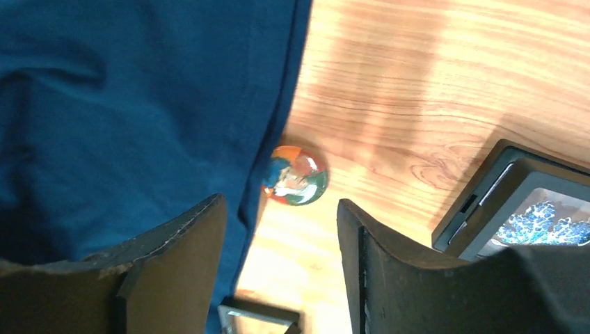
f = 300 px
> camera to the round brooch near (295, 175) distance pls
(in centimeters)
17.9
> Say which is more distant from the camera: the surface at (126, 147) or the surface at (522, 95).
surface at (126, 147)
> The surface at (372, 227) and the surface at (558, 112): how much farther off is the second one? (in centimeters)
3.2
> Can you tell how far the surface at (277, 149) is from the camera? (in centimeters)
17.6
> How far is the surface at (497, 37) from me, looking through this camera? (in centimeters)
12.4
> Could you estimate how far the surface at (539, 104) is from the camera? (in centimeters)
13.1
